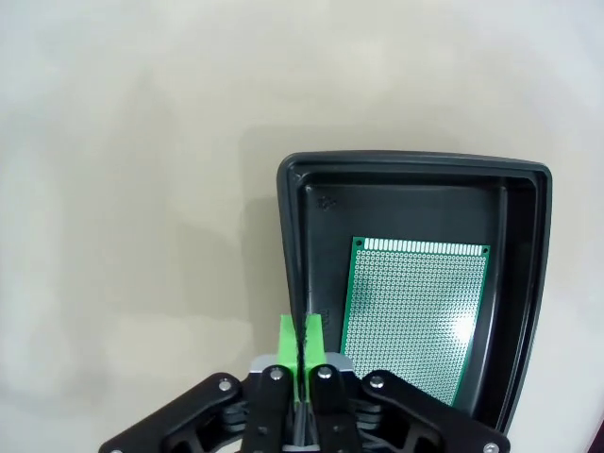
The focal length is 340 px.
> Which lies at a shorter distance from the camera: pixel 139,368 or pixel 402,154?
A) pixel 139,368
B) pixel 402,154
B
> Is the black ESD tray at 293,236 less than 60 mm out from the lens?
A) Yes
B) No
B
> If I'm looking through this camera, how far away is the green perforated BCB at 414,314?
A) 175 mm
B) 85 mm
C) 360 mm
A
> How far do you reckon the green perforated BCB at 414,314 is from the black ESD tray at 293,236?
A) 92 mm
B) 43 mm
A
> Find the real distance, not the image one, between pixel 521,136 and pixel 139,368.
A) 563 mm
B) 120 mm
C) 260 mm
C
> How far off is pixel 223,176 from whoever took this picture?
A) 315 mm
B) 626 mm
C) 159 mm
C
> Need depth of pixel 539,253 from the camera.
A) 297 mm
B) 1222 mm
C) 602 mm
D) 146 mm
D
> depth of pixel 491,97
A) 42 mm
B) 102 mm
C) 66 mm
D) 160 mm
D
